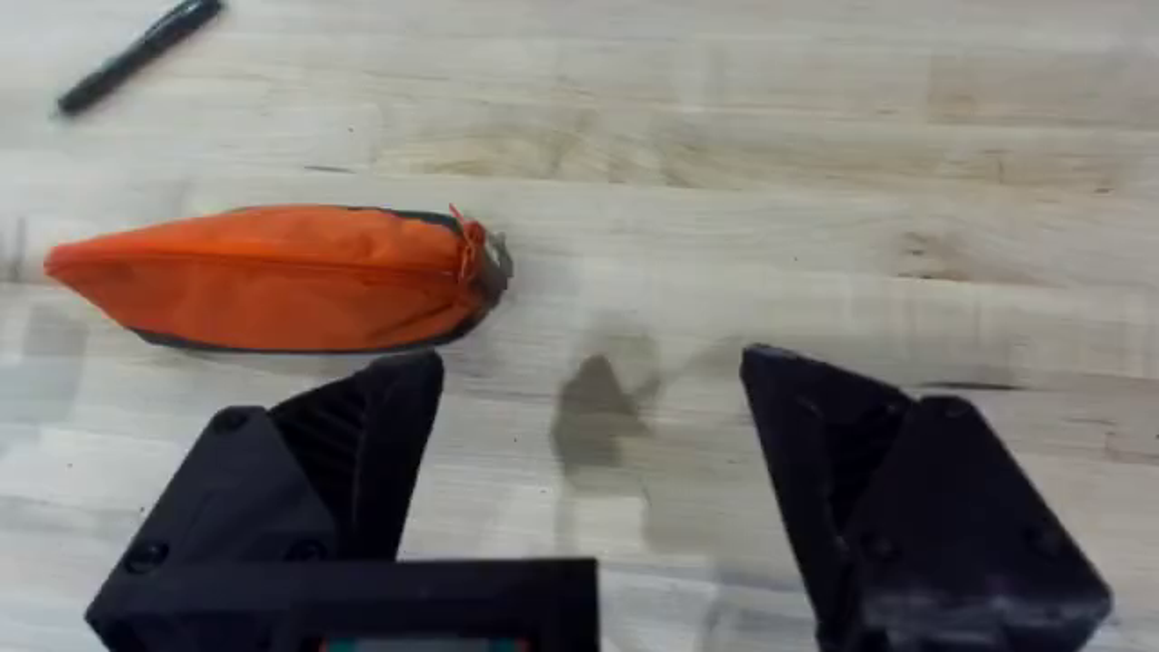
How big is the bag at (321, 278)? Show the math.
Actual span ≈ 23.9 cm
Endpoints: (57, 278), (506, 278)
Apparent span = 506 - 57 = 449 px
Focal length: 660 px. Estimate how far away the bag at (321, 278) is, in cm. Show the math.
Distance from the camera = focal length * actual span / apparent span = 660 * 23.9 / 449 = 35.1 cm
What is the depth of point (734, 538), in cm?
37.0
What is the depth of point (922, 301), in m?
0.37
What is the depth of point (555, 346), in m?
0.39
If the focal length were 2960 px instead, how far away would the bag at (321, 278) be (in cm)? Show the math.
Distance from the camera = focal length * actual span / apparent span = 2960 * 23.9 / 449 = 157.6 cm
